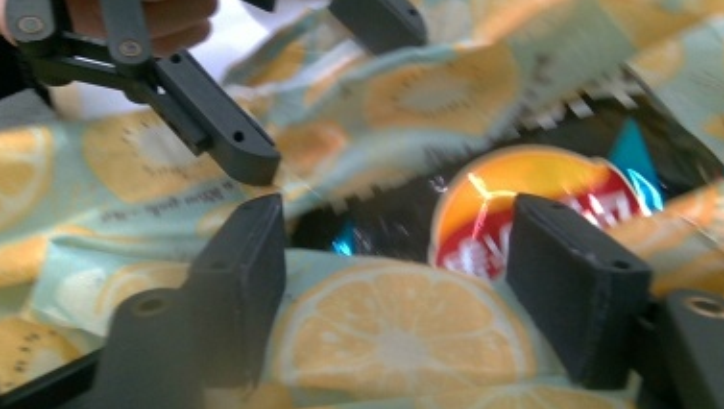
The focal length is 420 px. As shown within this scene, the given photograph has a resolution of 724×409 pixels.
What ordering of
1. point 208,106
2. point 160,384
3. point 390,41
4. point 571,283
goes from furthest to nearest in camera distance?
point 390,41, point 208,106, point 571,283, point 160,384

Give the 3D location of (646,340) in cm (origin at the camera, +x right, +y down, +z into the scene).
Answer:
(4.5, 2.1, 6.6)

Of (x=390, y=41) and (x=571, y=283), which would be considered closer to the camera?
(x=571, y=283)

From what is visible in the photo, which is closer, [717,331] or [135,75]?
[717,331]

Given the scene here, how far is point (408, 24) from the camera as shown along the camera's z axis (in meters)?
0.140

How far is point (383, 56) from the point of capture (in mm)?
155

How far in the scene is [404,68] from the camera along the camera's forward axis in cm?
14.1

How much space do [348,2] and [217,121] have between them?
0.242ft

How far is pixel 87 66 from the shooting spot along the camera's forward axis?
0.110 metres

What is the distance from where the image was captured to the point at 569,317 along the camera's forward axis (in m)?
0.074

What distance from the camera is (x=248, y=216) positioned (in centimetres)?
8.7

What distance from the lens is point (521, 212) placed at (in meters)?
0.088

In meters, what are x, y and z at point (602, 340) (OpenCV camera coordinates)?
(0.039, 0.022, 0.069)

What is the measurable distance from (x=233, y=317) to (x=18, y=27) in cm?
9.5

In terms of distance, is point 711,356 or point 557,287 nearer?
point 711,356

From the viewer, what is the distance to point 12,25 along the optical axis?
0.330 ft

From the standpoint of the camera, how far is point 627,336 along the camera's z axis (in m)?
0.068

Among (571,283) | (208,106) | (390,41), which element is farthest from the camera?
(390,41)

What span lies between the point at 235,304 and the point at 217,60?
251mm

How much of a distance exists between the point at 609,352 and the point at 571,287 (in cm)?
1.2

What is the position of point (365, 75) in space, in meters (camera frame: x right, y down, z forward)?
(0.001, -0.044, 0.143)

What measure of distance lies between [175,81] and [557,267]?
9.9 centimetres
